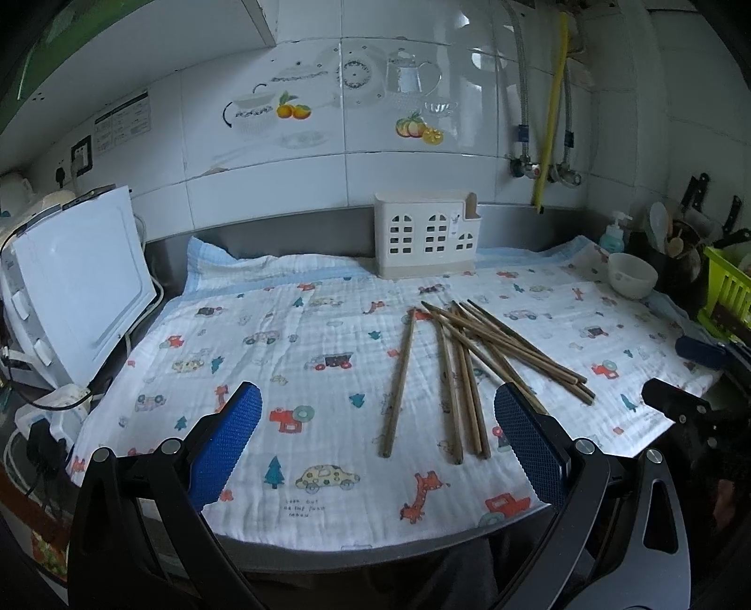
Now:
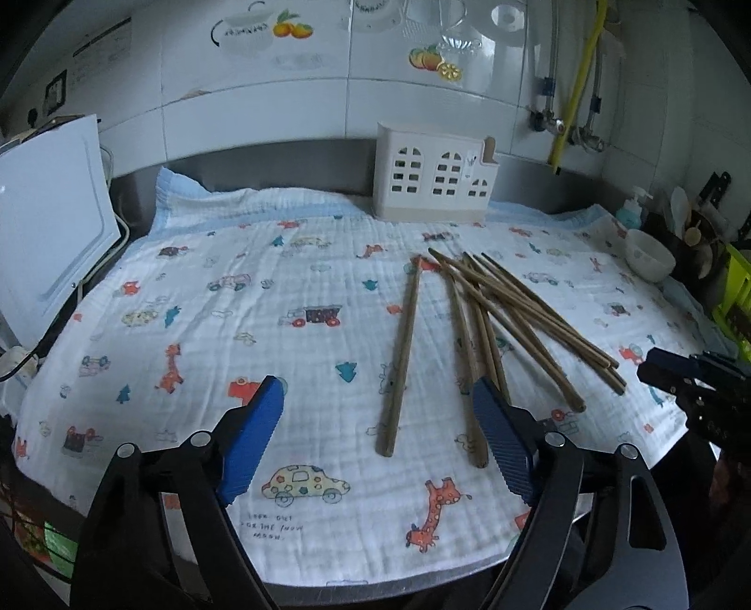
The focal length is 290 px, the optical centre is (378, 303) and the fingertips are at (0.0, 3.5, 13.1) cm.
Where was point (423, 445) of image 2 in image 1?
[414, 449]
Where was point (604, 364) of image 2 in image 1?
[572, 381]
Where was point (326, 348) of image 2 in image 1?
[342, 384]
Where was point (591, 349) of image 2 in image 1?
[560, 370]
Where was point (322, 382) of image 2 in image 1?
[339, 408]
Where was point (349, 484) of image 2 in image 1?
[359, 476]
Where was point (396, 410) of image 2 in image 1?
[393, 425]
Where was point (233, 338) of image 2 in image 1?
[269, 380]
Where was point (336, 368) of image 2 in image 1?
[349, 398]
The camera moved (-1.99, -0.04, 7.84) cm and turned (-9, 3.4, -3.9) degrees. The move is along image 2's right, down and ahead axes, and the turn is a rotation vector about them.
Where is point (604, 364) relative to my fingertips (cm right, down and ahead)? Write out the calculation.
Match in image 1: (572, 381)
Lens distortion: too large to triangulate
Estimated depth ≈ 21.1 cm
Right of the camera ≈ 21.7 cm
Down from the camera ≈ 5.9 cm
From the fingertips = (right, down, depth) - fingertips = (21.7, 5.9, 21.1) - (0.0, 3.5, 13.1) = (21.7, 2.4, 8.0) cm
Between the fingers? no
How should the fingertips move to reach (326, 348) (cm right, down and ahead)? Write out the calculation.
Match in image 1: (342, 384)
Lens distortion: too large to triangulate
Estimated depth ≈ 22.7 cm
Right of the camera = (x - centre x) · depth / focal length = (326 - 378) · 22.7 / 290 = -4.1 cm
Down from the camera = (y - centre y) · depth / focal length = (348 - 303) · 22.7 / 290 = 3.5 cm
From the fingertips = (right, down, depth) - fingertips = (-4.1, 3.5, 22.7) - (0.0, 3.5, 13.1) = (-4.1, 0.0, 9.6) cm
Between the fingers? no
